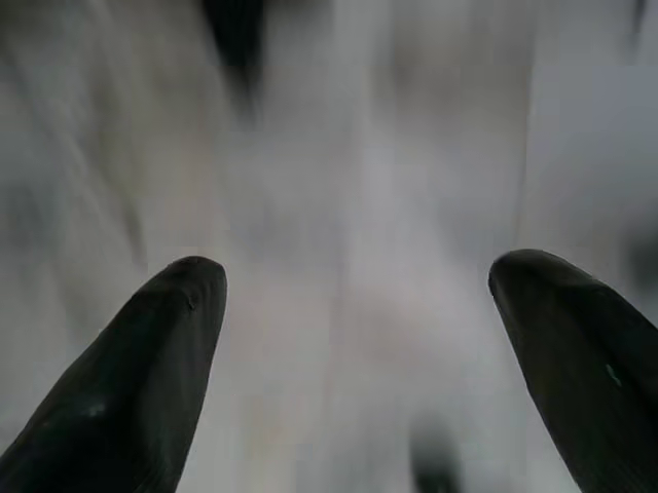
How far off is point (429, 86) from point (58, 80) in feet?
2.552

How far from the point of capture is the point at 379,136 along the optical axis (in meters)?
0.762

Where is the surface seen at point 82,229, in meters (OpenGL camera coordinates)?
(-0.493, 0.030, -0.787)

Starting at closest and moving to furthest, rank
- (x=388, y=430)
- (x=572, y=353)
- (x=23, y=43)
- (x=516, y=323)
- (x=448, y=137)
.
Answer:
(x=572, y=353) < (x=516, y=323) < (x=388, y=430) < (x=448, y=137) < (x=23, y=43)

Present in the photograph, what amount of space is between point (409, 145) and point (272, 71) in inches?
12.31

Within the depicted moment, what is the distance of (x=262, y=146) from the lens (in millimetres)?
780

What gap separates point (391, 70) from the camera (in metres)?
0.794

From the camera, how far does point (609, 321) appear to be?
65 millimetres

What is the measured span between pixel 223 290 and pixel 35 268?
0.882 metres

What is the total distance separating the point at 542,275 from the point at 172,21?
1016mm

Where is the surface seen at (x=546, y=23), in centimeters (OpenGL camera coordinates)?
(38.6, 41.9, -78.9)

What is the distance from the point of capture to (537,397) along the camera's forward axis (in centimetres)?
8.3

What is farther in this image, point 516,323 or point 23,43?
point 23,43

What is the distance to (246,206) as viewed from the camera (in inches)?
29.62

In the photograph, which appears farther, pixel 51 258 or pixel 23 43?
pixel 23 43

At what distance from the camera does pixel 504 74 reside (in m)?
0.769

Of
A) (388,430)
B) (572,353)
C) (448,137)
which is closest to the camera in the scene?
(572,353)

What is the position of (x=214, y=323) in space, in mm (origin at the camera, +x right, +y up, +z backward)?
(-29, -18, -94)

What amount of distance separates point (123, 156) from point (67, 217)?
15.9cm

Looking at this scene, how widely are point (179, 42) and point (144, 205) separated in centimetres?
36.0

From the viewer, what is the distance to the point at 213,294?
0.092 metres

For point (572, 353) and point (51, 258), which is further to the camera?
point (51, 258)

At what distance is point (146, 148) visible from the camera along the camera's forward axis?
80.4cm
